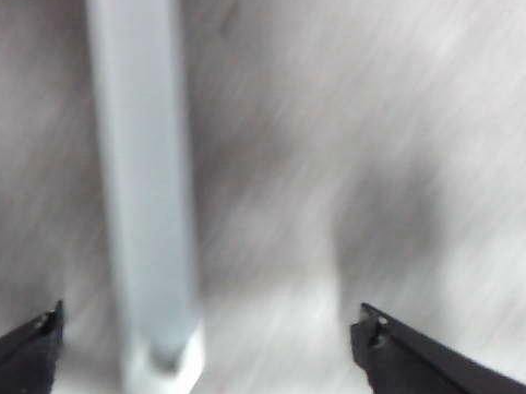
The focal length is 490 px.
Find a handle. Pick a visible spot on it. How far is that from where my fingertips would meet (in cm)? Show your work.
Where the fingertips would meet: pixel (211, 322), depth ≈ 13.3 cm
Handle: pixel (143, 178), depth ≈ 13.6 cm
Ahead = object depth − fingertip depth = 13.6 − 13.3 = 0.3 cm
Right of the fingertips ≈ -1.9 cm
Down from the fingertips ≈ -3.9 cm
Total distance = √(ahead² + right² + down²) = √(0.3² + (-1.9)² + (-3.9)²) = 4.3 cm
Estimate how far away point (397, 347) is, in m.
0.109
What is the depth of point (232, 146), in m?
0.140
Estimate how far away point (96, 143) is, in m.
0.135
